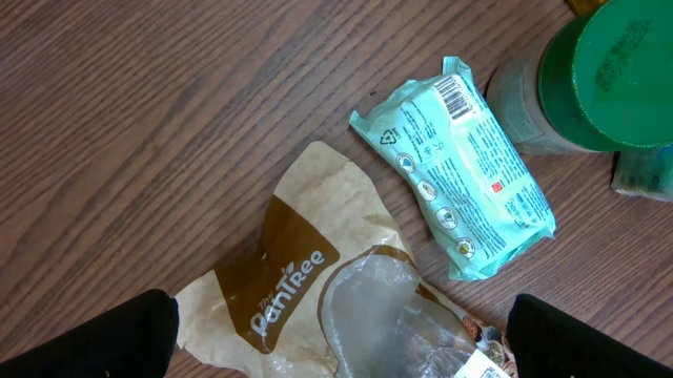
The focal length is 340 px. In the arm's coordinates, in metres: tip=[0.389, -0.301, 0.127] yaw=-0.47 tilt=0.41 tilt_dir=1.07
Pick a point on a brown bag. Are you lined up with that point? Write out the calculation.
Brown bag: at (306, 274)
Going straight down, the gripper lands at: (333, 241)
Error right in the image: about -0.015 m
Error up in the image: about -0.019 m
Image right, in the arm's axes = (cos(yaw), sin(yaw)) = (cos(-0.47), sin(-0.47)) = (0.892, -0.453)
Image up, in the arm's axes = (-sin(yaw), cos(yaw)) = (0.453, 0.892)
Move = error right * image right + error up * image up = -0.015 * (0.892, -0.453) + (-0.019) * (0.453, 0.892) = (-0.022, -0.010) m
New position = tip + move = (0.389, -0.301) + (-0.022, -0.010) = (0.367, -0.311) m
Distance to move = sqrt((-0.022)^2 + (-0.010)^2) = 0.024 m
Lined up (within 0.02 m)? 0.024 >= 0.02, so no
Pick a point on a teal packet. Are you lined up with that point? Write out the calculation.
Teal packet: at (452, 173)
Going straight down, the gripper lands at: (333, 241)
Error right in the image: about 0.069 m
Error up in the image: about 0.039 m
Image right, in the arm's axes = (cos(yaw), sin(yaw)) = (cos(-0.47), sin(-0.47)) = (0.892, -0.453)
Image up, in the arm's axes = (-sin(yaw), cos(yaw)) = (0.453, 0.892)
Move = error right * image right + error up * image up = 0.069 * (0.892, -0.453) + 0.039 * (0.453, 0.892) = (0.079, 0.004) m
New position = tip + move = (0.389, -0.301) + (0.079, 0.004) = (0.468, -0.297) m
Distance to move = sqrt(0.079^2 + 0.004^2) = 0.079 m
Lined up (within 0.02 m)? 0.079 >= 0.02, so no
